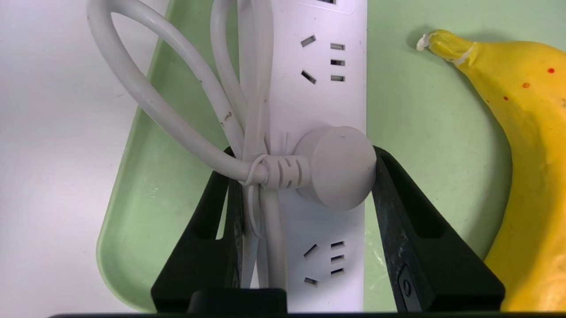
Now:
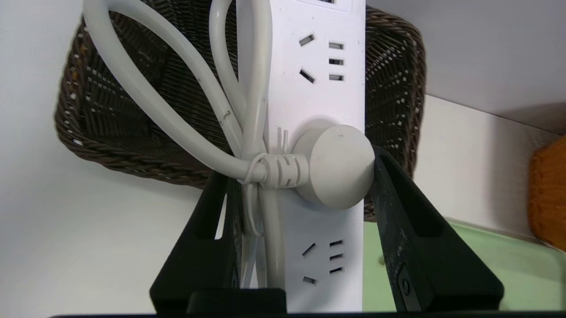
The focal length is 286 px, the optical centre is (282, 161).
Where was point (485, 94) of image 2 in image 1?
out of view
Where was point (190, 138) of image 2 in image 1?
moved
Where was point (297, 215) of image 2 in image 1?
moved
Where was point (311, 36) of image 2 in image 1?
moved
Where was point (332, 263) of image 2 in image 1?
moved
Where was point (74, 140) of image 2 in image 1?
out of view
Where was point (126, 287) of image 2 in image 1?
out of view
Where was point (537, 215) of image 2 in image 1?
out of view
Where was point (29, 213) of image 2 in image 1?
out of view
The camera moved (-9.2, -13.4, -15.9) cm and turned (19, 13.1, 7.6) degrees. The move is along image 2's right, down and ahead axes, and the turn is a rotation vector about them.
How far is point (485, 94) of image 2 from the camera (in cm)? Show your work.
Match in image 1: out of view, so can't triangulate
Depth ≈ 36.2 cm
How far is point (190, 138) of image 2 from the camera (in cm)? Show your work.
Match in image 1: it moved, so can't triangulate
Depth ≈ 11.4 cm
